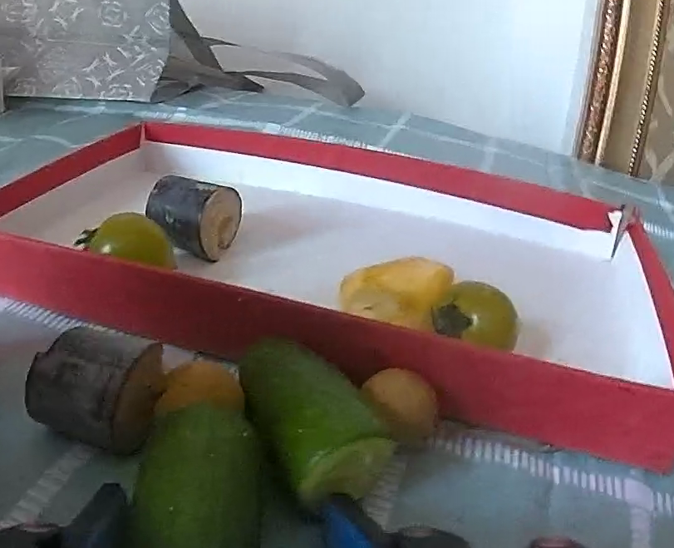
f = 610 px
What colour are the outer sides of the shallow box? Red
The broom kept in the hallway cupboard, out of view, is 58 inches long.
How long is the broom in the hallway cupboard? 58 inches
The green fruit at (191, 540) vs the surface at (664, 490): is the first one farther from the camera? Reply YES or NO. NO
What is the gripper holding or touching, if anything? A green cucumber-like piece is between the jaws, but it isn't clear whether they are touching it.
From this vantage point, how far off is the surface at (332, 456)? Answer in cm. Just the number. 15.1
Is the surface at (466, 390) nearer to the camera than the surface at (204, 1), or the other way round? surface at (466, 390)
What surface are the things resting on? A table with a checked cloth
